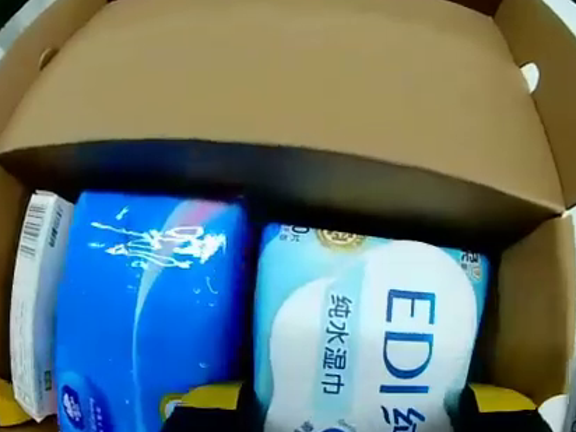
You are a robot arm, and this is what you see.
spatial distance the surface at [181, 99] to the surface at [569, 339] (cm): 15.3
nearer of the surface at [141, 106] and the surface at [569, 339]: surface at [569, 339]
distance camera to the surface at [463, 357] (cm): 7.8
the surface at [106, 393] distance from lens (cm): 8.7
